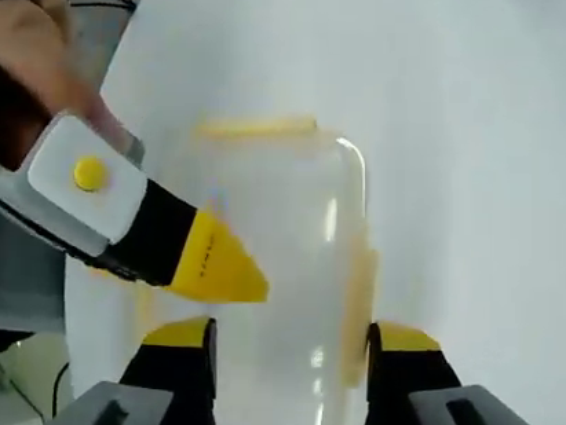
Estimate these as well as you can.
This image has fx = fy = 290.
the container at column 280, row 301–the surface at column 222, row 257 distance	11.5 centimeters
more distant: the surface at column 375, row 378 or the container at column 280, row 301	the container at column 280, row 301
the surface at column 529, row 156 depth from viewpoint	16.6 centimeters
